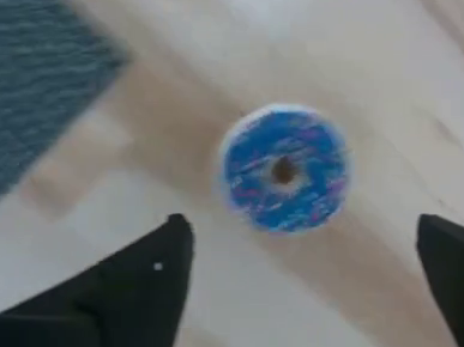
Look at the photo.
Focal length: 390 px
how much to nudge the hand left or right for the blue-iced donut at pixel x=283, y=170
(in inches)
0.2in left
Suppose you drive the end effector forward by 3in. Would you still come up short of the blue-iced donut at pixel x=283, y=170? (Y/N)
N
